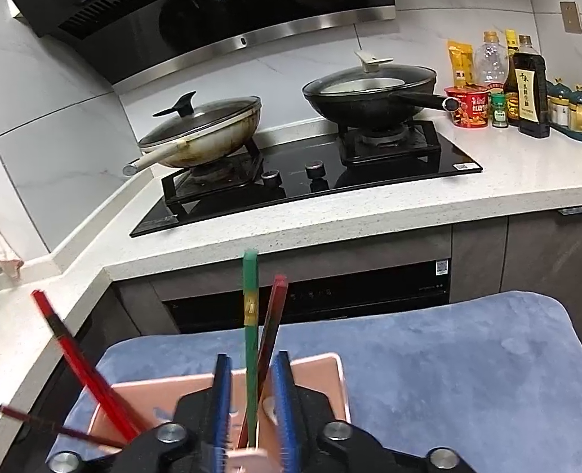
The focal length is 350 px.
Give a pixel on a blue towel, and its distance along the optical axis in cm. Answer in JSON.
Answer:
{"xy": [444, 380], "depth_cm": 32.7}

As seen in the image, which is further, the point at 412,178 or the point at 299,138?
the point at 299,138

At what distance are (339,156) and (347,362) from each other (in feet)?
1.820

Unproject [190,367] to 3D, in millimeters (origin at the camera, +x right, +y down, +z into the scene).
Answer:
(-132, 173, 427)

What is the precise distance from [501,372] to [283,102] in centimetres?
95.2

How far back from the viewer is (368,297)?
0.663 metres

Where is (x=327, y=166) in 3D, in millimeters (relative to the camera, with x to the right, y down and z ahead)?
(83, -158, 783)

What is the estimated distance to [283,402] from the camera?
91 mm

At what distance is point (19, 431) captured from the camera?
0.342m

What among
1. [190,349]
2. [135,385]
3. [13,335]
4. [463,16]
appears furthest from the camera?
[463,16]

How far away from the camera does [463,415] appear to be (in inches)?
11.21

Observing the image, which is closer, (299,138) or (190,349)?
(190,349)

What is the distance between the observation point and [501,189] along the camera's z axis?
0.539 m

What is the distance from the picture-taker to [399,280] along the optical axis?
2.096ft

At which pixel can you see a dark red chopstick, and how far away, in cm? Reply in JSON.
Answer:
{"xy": [270, 328], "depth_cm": 20.2}

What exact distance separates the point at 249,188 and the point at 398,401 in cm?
57.1

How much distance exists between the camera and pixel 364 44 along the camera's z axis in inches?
36.55

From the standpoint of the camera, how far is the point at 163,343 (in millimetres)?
482

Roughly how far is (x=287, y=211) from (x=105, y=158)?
2.091 ft
